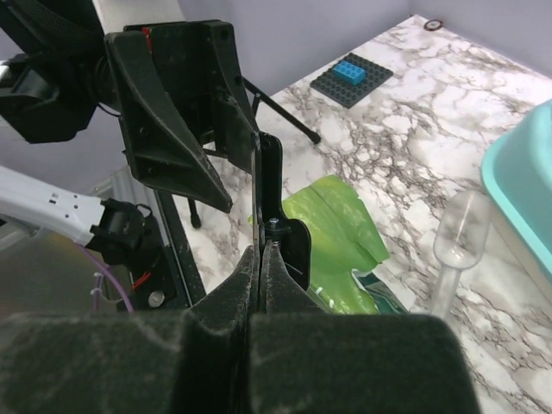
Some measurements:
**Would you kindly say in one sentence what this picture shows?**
The picture shows black robot grippers working above a marble-patterned tabletop with a few household items and a toy brick on it.

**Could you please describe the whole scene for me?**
A robot's black gripper is seen close up over a white marble-patterned surface, with another black gripper and parts of robot arms on the left. On the surface are a crumpled green bag or wrapper, a clear plastic utensil-like item, and a dark studded plate with a blue toy brick on it. Part of a light teal container is visible at the right edge.

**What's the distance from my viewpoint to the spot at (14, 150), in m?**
Approx. 0.676 m

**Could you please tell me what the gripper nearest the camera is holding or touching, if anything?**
It appears to be holding a slim black object upright between its fingertips.

